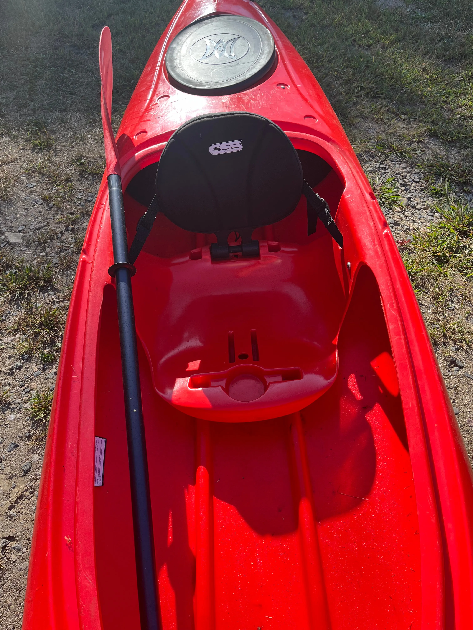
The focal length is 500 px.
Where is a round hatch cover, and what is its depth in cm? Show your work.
Position in the image: (220, 54)
Opposite edges: (166, 67), (273, 43)
Apparent size = sqrt((273 - 166)^2 + (67 - 43)^2) = 110 px
True size: about 35.8 cm
Depth = focal length * true size / apparent size = 500 * 35.8 / 110 = 162.7 cm
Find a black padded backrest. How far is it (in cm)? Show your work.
Position in the image: (227, 174)
Opposite edges: (156, 183), (301, 166)
Apparent size = sqrt((301 - 156)^2 + (183 - 166)^2) = 146 px
True size: about 36.1 cm
Depth = focal length * true size / apparent size = 500 * 36.1 / 146 = 123.6 cm
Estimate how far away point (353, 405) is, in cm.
123.2
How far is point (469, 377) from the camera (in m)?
1.535
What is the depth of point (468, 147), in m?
2.101
